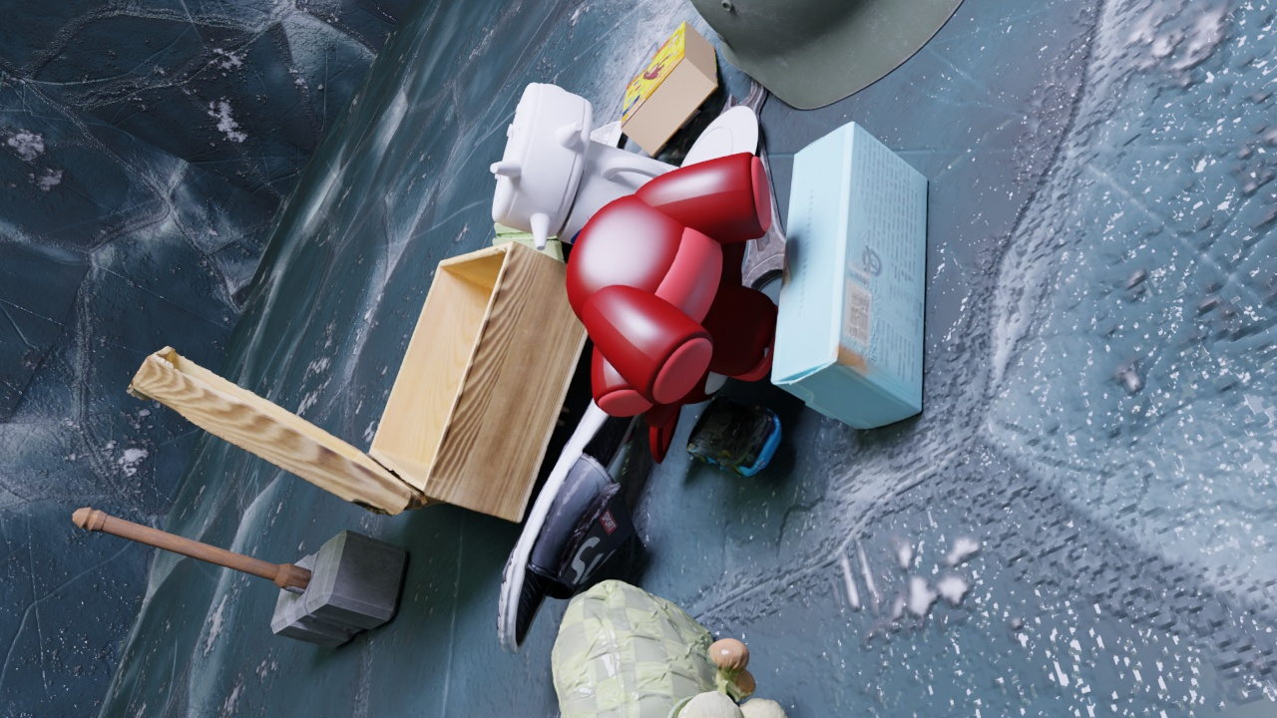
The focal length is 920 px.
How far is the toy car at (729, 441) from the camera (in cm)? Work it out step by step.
Endpoints: (697, 420), (776, 451)
True size: about 5.6 cm
Apparent size = sqrt((776 - 697)^2 + (451 - 420)^2) = 85 px
Depth = focal length * true size / apparent size = 920 * 5.6 / 85 = 60.6 cm
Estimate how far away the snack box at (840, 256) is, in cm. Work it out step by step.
Endpoints: (863, 128), (844, 424)
True size: about 17.8 cm
Apparent size = sqrt((863 - 844)^2 + (424 - 128)^2) = 297 px
Depth = focal length * true size / apparent size = 920 * 17.8 / 297 = 55.1 cm
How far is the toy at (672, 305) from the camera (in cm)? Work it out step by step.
Endpoints: (662, 173), (662, 459)
True size: about 18.1 cm
Apparent size = 459 - 173 = 286 px
Depth = focal length * true size / apparent size = 920 * 18.1 / 286 = 58.2 cm
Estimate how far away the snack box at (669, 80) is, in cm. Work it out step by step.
Endpoints: (710, 43), (628, 138)
True size: about 12.1 cm
Apparent size = sqrt((710 - 628)^2 + (138 - 43)^2) = 125 px
Depth = focal length * true size / apparent size = 920 * 12.1 / 125 = 89.1 cm
